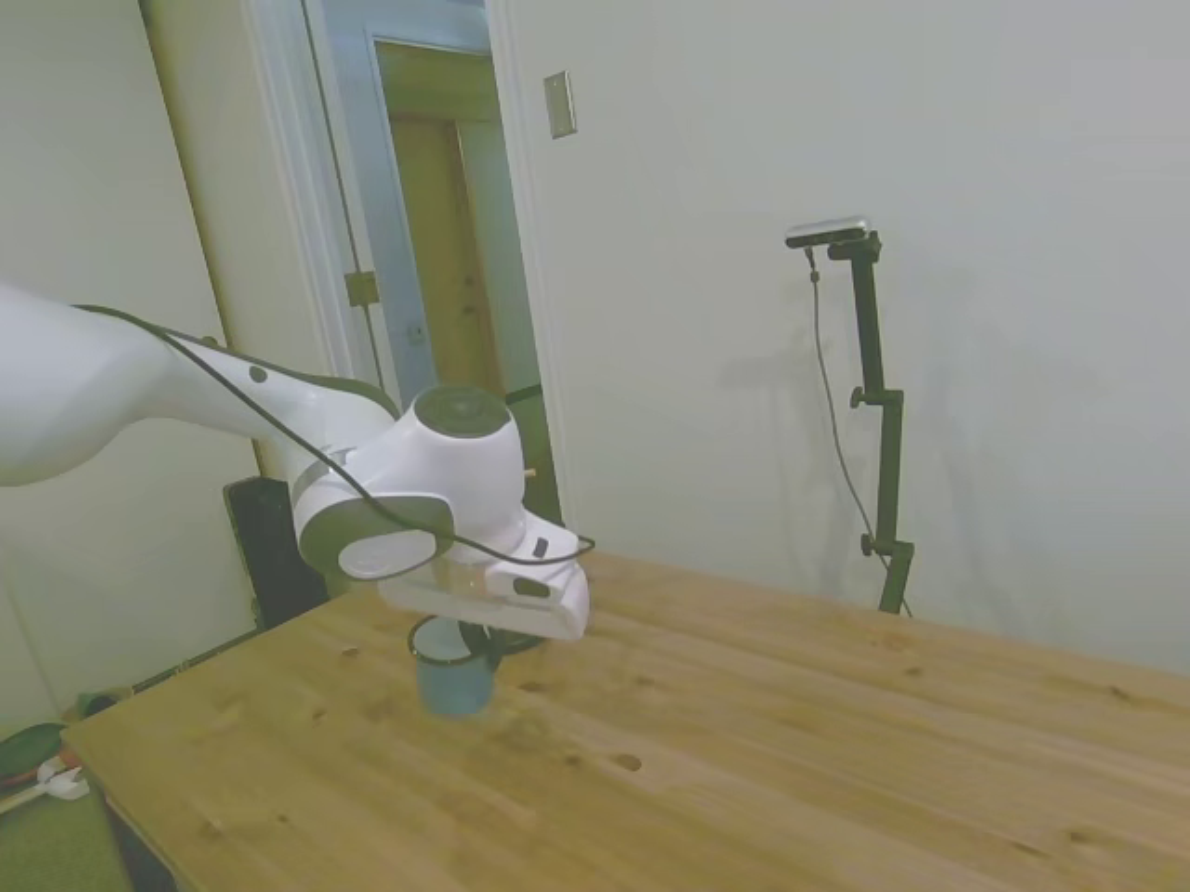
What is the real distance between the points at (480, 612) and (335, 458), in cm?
21.7
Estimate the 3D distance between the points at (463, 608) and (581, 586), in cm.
11.5
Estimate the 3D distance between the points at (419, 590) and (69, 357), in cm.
35.3
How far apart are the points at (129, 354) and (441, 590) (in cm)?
32.7
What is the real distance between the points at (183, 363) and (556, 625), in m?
0.365
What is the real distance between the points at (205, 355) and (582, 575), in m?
0.348
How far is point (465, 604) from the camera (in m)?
0.669
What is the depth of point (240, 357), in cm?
54.7
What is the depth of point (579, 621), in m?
0.642
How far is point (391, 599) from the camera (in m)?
0.691
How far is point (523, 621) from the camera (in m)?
0.665
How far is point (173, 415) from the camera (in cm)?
52.5
